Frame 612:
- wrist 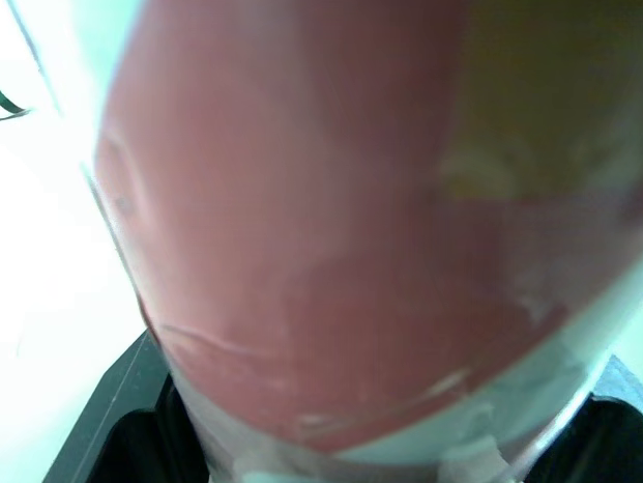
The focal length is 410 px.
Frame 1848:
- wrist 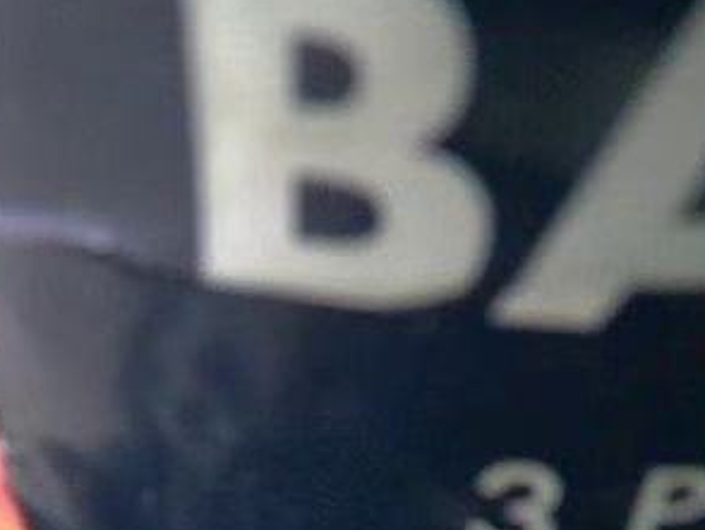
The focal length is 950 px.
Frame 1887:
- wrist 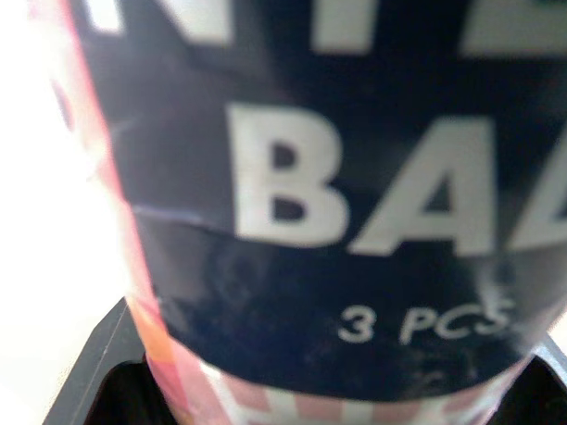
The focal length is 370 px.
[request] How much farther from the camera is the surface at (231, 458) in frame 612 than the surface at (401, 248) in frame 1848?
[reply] 0.023 m
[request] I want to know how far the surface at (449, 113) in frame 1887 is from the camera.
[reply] 0.035 m
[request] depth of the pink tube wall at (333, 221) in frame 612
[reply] 0.049 m
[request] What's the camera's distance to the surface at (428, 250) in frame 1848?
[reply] 0.043 m
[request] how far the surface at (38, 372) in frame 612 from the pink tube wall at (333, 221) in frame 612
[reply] 0.096 m
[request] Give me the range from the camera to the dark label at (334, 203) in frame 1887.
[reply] 0.041 m
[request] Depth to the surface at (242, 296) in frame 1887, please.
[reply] 0.049 m
